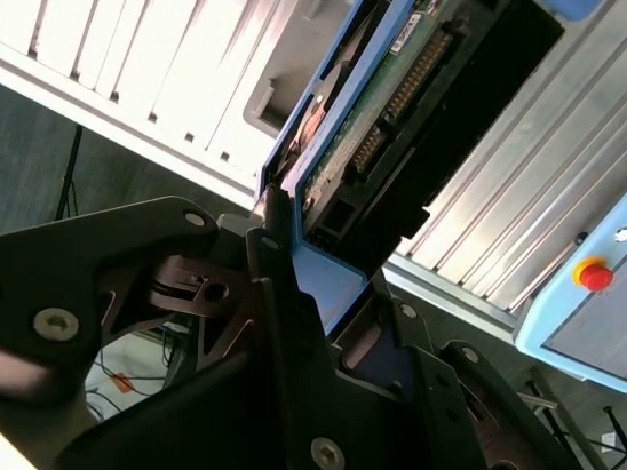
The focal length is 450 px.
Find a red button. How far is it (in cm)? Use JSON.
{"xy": [594, 275], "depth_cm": 47.5}
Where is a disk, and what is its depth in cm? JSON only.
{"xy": [375, 127], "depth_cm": 11.8}
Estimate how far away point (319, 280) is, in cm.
13.3
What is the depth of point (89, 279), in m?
0.080
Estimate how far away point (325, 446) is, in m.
0.069
